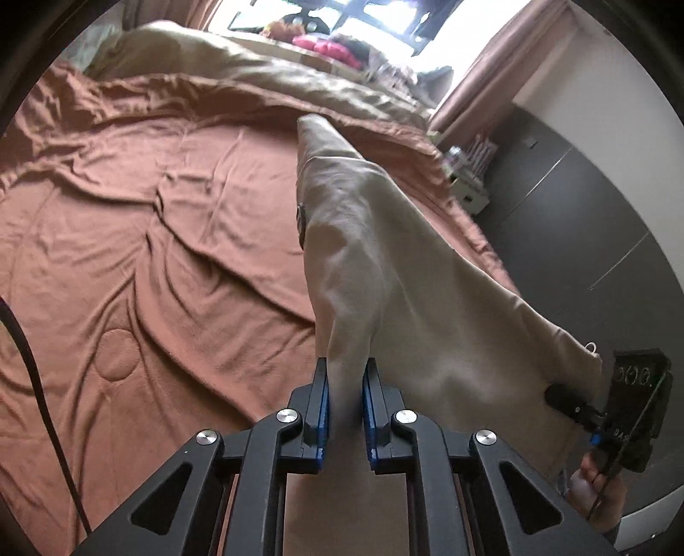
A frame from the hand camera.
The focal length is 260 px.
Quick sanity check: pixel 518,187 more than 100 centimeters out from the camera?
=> yes
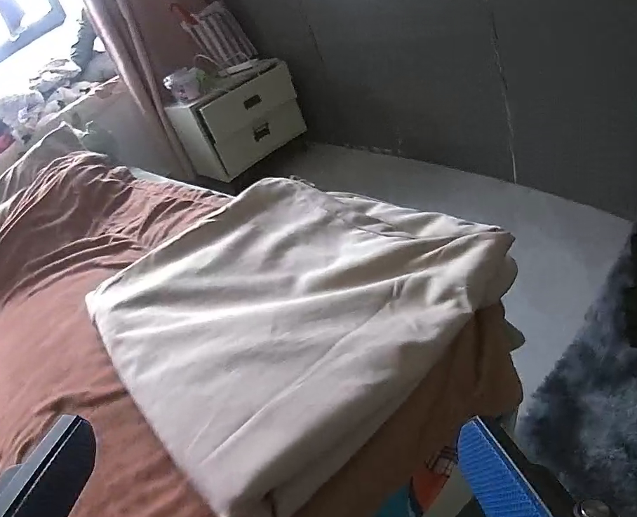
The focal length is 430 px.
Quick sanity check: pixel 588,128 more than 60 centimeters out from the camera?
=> yes
